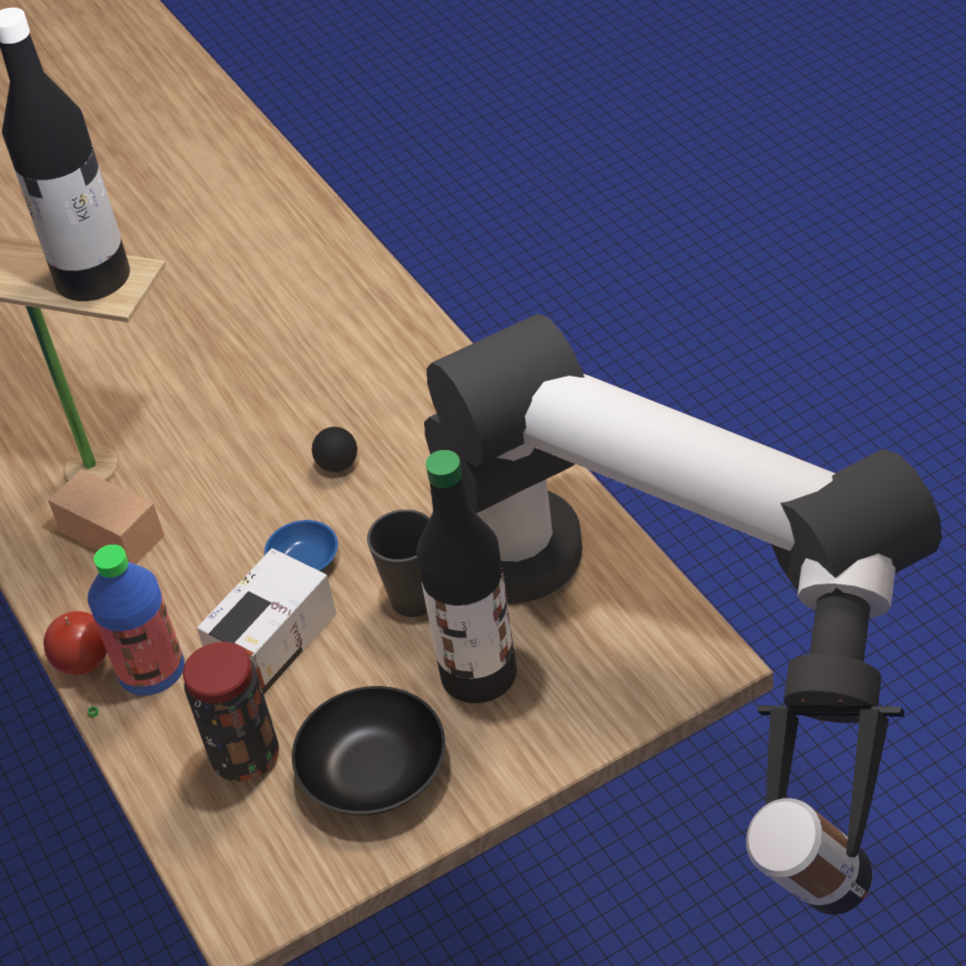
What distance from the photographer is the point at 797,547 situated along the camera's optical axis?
1.712 meters

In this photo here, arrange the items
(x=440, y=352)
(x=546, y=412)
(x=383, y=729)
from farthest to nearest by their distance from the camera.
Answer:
1. (x=440, y=352)
2. (x=383, y=729)
3. (x=546, y=412)

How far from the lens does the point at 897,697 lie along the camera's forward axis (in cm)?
267.4

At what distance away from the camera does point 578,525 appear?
1.982m

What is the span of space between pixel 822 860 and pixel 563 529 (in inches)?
20.79

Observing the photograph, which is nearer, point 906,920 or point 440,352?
point 440,352

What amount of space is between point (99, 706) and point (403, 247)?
1667 mm

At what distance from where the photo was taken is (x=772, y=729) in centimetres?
166.9

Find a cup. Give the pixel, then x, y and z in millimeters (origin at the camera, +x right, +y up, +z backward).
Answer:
(399, 558), at (-85, -77, -1970)

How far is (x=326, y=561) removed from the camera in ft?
6.623

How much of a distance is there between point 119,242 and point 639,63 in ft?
6.764

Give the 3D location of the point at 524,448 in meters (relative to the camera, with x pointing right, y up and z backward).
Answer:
(0.039, 0.032, -1.827)

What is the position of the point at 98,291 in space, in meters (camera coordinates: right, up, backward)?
(-0.377, 0.188, -1.893)

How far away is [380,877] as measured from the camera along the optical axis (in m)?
1.759

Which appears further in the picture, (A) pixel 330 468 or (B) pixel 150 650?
(A) pixel 330 468

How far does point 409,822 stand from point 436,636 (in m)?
0.176

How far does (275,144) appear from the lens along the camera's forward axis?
99.91 inches

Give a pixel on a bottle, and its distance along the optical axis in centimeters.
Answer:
(134, 624), 185.3 centimeters

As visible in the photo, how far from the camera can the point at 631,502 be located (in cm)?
297.3
